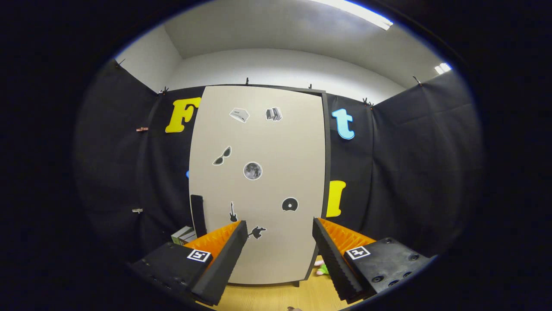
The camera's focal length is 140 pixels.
- What's the camera depth reading for the spot at column 378, row 221? (Unit: cm)
- 81.6 cm
- Which of the spot at column 333, row 118 and the spot at column 309, row 214 is at the front, depth-wise?
- the spot at column 309, row 214
- Which one is closer to the lens, the spot at column 260, row 65 or the spot at column 352, row 250, in this image?
- the spot at column 352, row 250
- Compute the depth of the spot at column 352, row 176 in camera coordinates. (Unit: cm)
- 90.2 cm
- Tell me how far it is between the spot at column 160, row 150 and the spot at column 378, row 221. (Unit: cm)
- 183.4 cm
- Find the distance between the spot at column 160, row 150 and the camera. (Unit: cm)
- 80.6 cm
